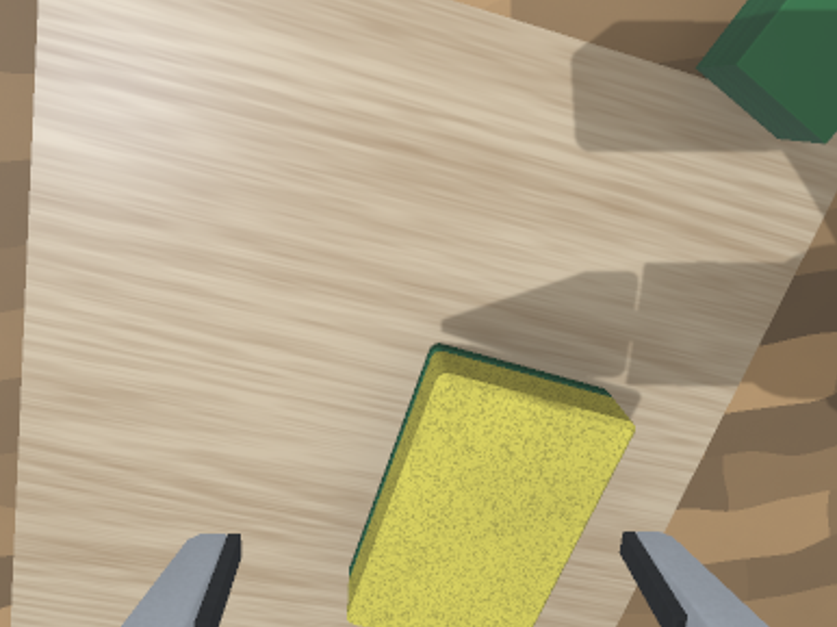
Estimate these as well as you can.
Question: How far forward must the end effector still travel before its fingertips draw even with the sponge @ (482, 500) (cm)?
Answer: 8.6 cm

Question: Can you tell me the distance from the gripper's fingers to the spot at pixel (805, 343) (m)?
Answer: 0.190 m

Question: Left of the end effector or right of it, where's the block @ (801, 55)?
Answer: right

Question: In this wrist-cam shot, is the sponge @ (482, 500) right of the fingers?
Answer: yes

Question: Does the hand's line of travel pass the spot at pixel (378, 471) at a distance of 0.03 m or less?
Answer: no

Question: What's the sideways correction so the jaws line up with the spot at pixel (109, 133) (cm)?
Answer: left: 9.1 cm

